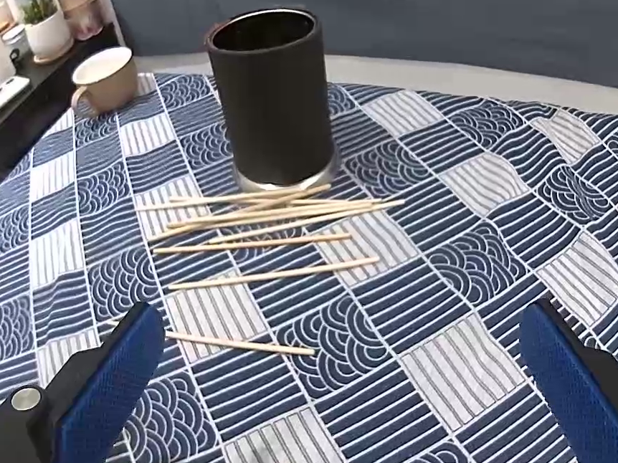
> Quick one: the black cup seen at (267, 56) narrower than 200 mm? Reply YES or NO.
YES.
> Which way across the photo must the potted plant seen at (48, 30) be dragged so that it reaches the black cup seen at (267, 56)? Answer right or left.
Right.
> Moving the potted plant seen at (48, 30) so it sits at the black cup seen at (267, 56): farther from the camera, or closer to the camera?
Closer.
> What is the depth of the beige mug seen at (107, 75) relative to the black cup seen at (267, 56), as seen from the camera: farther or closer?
Farther.
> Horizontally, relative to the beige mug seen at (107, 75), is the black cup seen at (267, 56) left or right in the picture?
Right.
